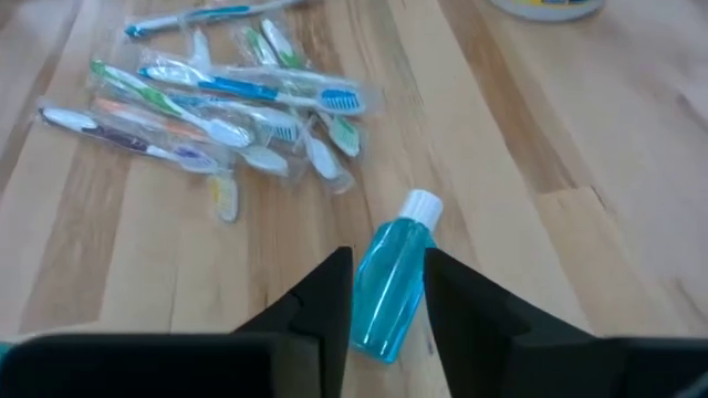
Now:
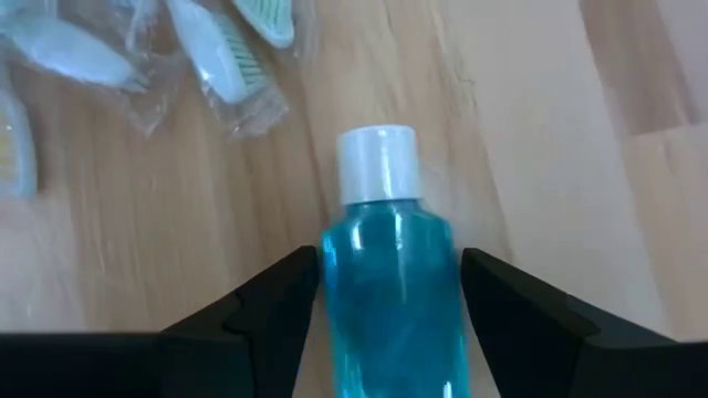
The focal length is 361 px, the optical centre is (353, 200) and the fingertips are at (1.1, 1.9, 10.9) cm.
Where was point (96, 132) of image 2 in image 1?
[263, 192]
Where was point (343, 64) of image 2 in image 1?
[381, 164]
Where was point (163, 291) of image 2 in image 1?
[287, 270]
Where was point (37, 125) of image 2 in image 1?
[240, 190]
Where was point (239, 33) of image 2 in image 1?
[334, 151]
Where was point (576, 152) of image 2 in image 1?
[508, 201]
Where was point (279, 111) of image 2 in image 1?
[350, 183]
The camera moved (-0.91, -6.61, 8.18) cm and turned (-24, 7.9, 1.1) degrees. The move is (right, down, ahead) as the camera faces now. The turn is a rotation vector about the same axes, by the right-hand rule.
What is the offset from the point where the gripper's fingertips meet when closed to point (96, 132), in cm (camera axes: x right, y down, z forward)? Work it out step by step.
In image 1: (263, 192)
Lens distortion: small
Corrected for the turn = (263, 192) rotated by (24, -7.9, -1.1) degrees = (192, 27)
Disparity in y = 27 − 132 = -105 px
Pixels from centre = 27 − 200 = -173 px
Depth = (focal length × move down − pixels from centre × move ahead) ÷ disparity = (361 × (-6.61) − (-173) × 8.18) ÷ (-105) = (-2386.21 − (-1415.14)) ÷ (-105) = -971.07 ÷ (-105) = 9.2 cm
Right of the camera = (x − centre x) × depth ÷ focal length = (96 − 353) × 9.2 ÷ 361 = -6.5 cm
Down from the camera = (y − centre y) × depth ÷ focal length = (132 − 200) × 9.2 ÷ 361 = -1.7 cm
Offset = (right, down, depth) − fingertips = (-6.5, -1.7, 9.2) − (1.1, 1.9, 10.9) = (-7.6, -3.6, -1.7) cm
Would the fingertips close on that exact spot? no
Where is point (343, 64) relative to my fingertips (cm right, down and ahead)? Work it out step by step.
In image 1: (381, 164)
Lens distortion: small
Corrected for the turn = (381, 164) rotated by (24, -7.9, -1.1) degrees = (328, -6)
Disparity in y = -6 − 64 = -70 px
Pixels from centre = -6 − 200 = -206 px
Depth = (focal length × move down − pixels from centre × move ahead) ÷ disparity = (361 × (-6.61) − (-206) × 8.18) ÷ (-70) = (-2386.21 − (-1685.08)) ÷ (-70) = -701.13 ÷ (-70) = 10.0 cm
Right of the camera = (x − centre x) × depth ÷ focal length = (343 − 353) × 10.0 ÷ 361 = -0.3 cm
Down from the camera = (y − centre y) × depth ÷ focal length = (64 − 200) × 10.0 ÷ 361 = -3.8 cm
Offset = (right, down, depth) − fingertips = (-0.3, -3.8, 10.0) − (1.1, 1.9, 10.9) = (-1.4, -5.7, -0.9) cm
Would the fingertips close on that exact spot? no
